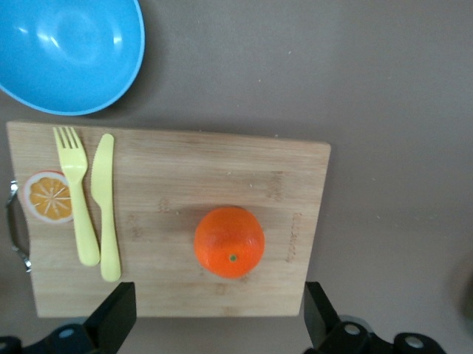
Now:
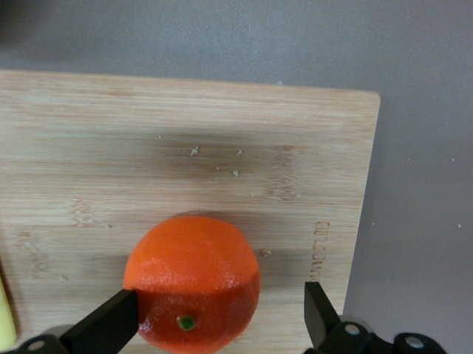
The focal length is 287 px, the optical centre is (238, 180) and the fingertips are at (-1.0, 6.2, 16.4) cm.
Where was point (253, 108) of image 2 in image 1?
[262, 151]
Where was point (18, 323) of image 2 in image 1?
[121, 267]
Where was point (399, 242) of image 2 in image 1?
[342, 226]
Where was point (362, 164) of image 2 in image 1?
[320, 182]
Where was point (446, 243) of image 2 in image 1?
[370, 226]
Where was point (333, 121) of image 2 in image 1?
[304, 158]
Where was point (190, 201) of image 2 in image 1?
[224, 200]
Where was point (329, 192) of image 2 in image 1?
[301, 196]
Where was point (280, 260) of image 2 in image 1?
[273, 234]
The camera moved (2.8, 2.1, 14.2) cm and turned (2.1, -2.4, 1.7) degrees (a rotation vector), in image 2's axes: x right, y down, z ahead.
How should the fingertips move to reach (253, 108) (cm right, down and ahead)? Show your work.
Same point in image 1: (262, 151)
Lens distortion: small
With the camera's turn undone = (262, 151) rotated by (-2.1, 2.4, -1.7) degrees = (273, 161)
Disparity in y = 161 - 108 = 53 px
Pixels from centre = 161 - 180 = -19 px
Depth = (focal length * move down - pixels from centre * move ahead) / disparity = (287 * 2.1 - (-19) * 14.2) / 53 = (602.7 - (-269.8)) / 53 = 872.5 / 53 = 16.5 cm
Right of the camera = (x - centre x) * depth / focal length = (253 - 238) * 16.5 / 287 = 0.9 cm
Down from the camera = (y - centre y) * depth / focal length = (108 - 180) * 16.5 / 287 = -4.1 cm
Offset = (right, down, depth) - fingertips = (0.9, -4.1, 16.5) - (-1.0, 6.2, 16.4) = (1.9, -10.3, 0.1) cm
Is that point where the fingertips would close? no
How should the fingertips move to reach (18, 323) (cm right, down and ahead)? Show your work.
Same point in image 1: (121, 267)
Lens distortion: small
With the camera's turn undone = (121, 267) rotated by (-2.1, 2.4, -1.7) degrees = (136, 280)
Disparity in x = 136 - 18 = 118 px
Pixels from centre = 136 - 238 = -102 px
Depth = (focal length * move right - pixels from centre * move ahead) / disparity = (287 * 2.8 - (-102) * 14.2) / 118 = (803.6 - (-1448.4)) / 118 = 2252 / 118 = 19.1 cm
Right of the camera ~ -14.8 cm
Down from the camera ~ 9.6 cm
Offset = (right, down, depth) - fingertips = (-14.8, 9.6, 19.1) - (-1.0, 6.2, 16.4) = (-13.8, 3.4, 2.7) cm
Is that point where the fingertips would close? no
